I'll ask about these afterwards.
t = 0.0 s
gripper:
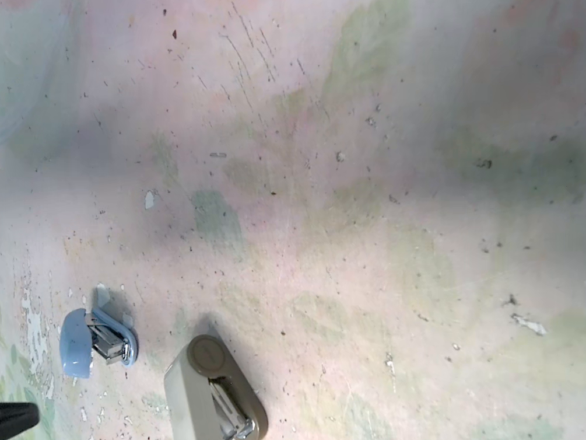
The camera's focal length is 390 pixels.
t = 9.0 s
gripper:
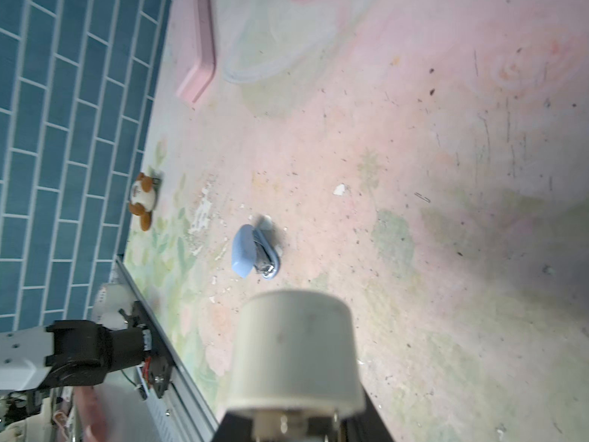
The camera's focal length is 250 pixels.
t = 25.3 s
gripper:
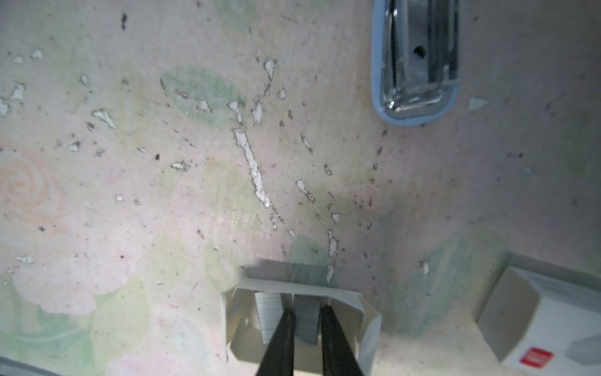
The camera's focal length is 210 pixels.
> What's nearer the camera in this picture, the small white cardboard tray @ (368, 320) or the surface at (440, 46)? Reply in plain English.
The surface at (440, 46), I think.
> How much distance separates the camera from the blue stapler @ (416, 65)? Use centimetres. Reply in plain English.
About 6.7 centimetres from the camera.
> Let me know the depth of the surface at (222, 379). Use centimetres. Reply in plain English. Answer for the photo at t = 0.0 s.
22.4 centimetres or so.
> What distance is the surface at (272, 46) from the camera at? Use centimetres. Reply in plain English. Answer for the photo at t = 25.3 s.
Roughly 7.9 centimetres from the viewpoint.
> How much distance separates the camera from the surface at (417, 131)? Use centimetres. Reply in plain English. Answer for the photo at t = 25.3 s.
It's about 8.1 centimetres away.
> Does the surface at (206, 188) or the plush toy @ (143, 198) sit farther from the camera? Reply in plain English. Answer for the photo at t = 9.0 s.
I'd go with the plush toy @ (143, 198).
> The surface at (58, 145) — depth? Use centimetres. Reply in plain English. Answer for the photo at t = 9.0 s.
Approximately 55.4 centimetres.
